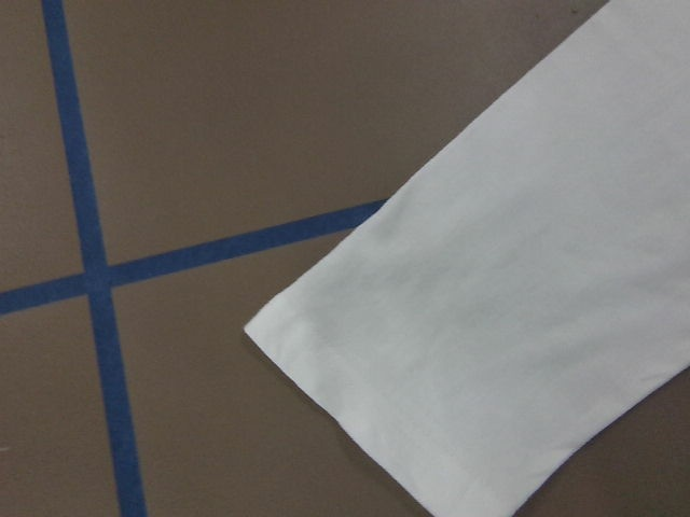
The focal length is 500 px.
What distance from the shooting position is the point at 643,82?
9.96 inches

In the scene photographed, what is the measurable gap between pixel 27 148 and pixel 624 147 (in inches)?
11.12

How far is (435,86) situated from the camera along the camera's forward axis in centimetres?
24.7

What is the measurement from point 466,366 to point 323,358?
2.43 inches

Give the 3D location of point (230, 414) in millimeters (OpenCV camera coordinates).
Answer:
(-48, 63, 208)

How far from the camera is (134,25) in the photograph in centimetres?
24.6

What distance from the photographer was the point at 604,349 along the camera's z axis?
0.222 meters

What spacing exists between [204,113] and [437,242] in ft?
0.411

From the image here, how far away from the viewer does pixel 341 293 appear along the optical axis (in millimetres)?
222

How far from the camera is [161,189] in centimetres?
22.8

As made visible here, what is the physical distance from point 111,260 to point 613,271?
22.6 cm

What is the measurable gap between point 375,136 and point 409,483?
15.5 cm

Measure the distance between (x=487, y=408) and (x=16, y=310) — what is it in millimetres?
205

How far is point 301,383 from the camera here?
212 mm

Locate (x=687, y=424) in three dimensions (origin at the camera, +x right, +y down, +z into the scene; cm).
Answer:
(14.8, 7.1, 21.6)

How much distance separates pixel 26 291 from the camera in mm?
215

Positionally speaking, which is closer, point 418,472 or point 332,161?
point 418,472

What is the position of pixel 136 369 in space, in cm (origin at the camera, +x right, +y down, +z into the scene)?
(-8.8, 4.5, 21.0)

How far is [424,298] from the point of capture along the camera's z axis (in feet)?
0.731

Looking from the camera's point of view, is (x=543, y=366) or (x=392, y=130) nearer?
(x=543, y=366)
